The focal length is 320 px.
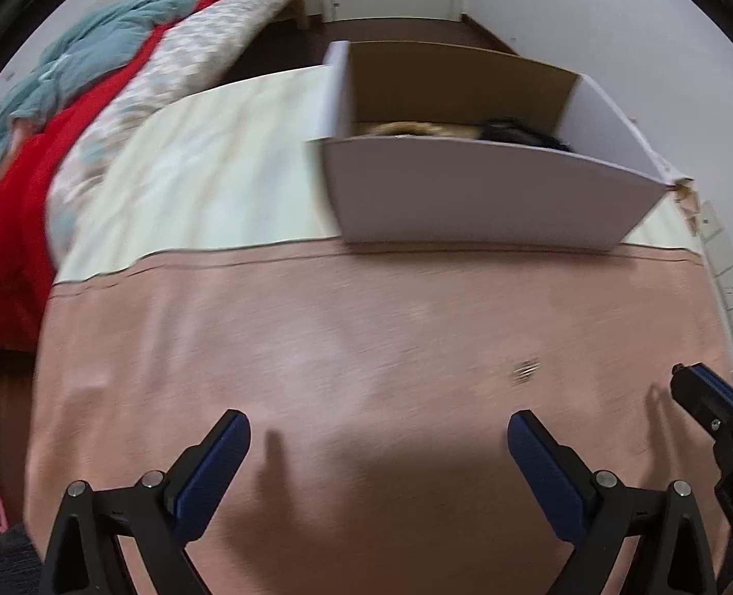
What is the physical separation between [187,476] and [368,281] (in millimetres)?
120

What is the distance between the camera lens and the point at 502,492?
11.3 centimetres

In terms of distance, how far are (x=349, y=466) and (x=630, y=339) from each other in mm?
174

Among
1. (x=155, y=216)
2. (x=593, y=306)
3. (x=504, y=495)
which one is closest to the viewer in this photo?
(x=504, y=495)

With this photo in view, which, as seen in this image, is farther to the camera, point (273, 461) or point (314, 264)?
point (314, 264)

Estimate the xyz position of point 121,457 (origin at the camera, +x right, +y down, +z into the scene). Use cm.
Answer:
(-13.9, 8.5, 11.9)

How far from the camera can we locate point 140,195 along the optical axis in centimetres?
19.9

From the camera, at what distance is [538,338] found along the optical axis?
0.468 ft

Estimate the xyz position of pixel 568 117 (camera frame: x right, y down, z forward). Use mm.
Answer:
(155, -145, 179)

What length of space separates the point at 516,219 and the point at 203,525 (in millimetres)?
179

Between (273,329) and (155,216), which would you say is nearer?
(273,329)

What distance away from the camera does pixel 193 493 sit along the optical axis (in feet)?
0.20

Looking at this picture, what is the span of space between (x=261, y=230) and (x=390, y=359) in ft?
0.34

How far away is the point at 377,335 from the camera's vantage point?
0.15 metres

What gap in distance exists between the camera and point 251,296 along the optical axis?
0.16 m

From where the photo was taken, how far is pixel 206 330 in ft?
0.49

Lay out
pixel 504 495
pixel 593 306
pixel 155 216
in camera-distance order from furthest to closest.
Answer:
pixel 155 216, pixel 593 306, pixel 504 495

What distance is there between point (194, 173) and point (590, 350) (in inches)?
11.38

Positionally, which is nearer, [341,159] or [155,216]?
[341,159]

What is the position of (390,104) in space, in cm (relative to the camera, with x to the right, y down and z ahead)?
(1.6, -14.2, 19.9)

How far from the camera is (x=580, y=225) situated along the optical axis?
143 mm

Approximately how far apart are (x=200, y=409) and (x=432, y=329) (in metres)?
0.12

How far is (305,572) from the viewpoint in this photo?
0.10 metres
